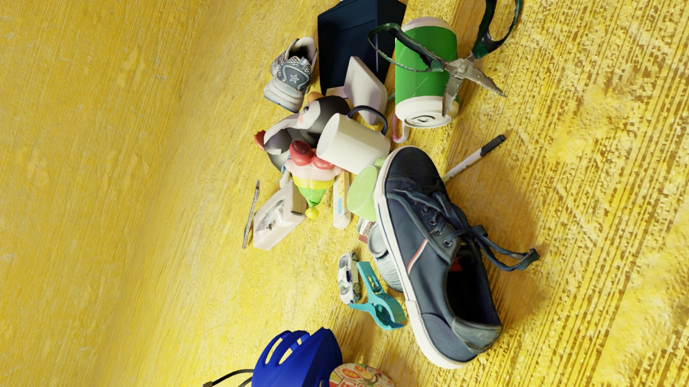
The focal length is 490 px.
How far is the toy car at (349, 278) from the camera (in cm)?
80.9
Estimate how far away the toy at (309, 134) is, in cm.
96.5
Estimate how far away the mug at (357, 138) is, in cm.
81.1
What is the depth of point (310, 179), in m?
0.86
